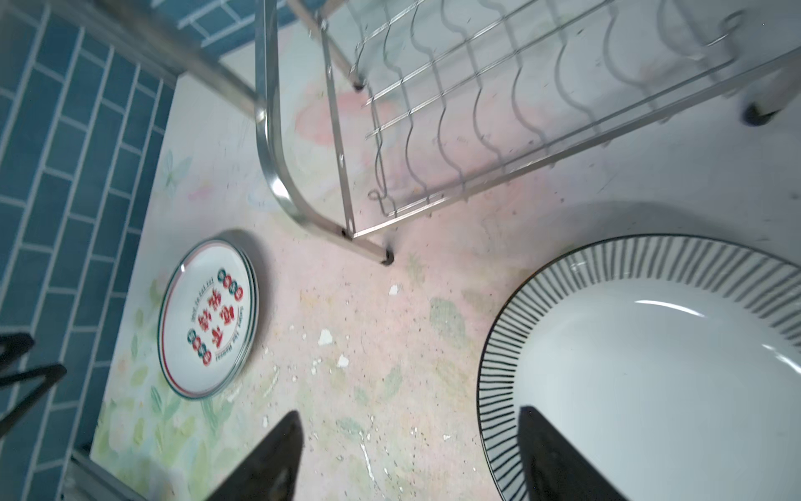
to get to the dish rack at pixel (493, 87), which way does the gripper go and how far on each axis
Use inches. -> Right 3.5 inches, up 4.2 inches and forward 10.7 inches
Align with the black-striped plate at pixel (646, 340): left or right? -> Right
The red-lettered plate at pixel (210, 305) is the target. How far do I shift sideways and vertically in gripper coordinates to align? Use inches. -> Left 11.3 inches and down 6.0 inches
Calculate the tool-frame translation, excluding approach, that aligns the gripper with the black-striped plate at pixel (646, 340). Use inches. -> Right 6.4 inches and down 1.7 inches
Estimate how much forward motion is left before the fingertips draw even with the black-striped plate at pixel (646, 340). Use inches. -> 3.4 inches
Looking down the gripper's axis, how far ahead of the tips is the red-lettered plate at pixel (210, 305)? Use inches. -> 10.8 inches
